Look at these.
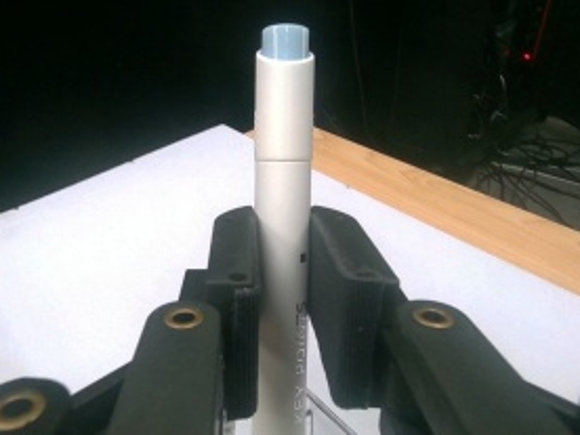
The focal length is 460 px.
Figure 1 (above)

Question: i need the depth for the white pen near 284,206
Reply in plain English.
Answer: I'd say 0.087 meters.

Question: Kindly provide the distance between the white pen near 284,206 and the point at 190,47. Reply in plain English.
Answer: Roughly 1.033 meters.

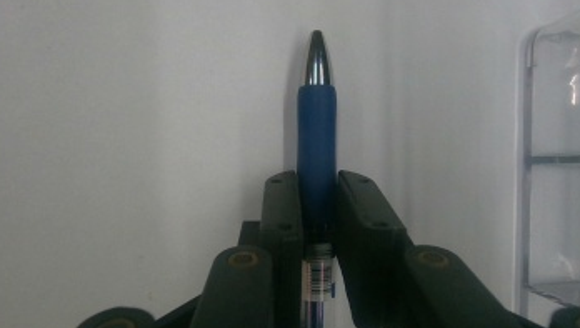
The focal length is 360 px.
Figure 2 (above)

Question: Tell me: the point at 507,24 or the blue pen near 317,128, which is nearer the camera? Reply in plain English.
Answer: Should be the blue pen near 317,128.

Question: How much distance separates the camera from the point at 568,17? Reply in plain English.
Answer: Depth: 0.127 meters.

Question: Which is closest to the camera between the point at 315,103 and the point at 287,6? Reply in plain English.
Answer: The point at 315,103, I think.

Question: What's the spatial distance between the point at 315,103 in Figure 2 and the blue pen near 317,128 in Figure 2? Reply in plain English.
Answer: Somewhere around 0.006 meters.

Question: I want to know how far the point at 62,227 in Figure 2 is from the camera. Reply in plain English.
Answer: I'd estimate 0.102 meters.

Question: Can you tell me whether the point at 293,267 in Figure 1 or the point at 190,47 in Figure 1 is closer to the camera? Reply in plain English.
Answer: The closer one is the point at 293,267 in Figure 1.

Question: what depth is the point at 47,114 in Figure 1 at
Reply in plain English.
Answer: Approximately 0.784 meters.

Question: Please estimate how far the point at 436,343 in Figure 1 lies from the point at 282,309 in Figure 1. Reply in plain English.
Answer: roughly 0.038 meters

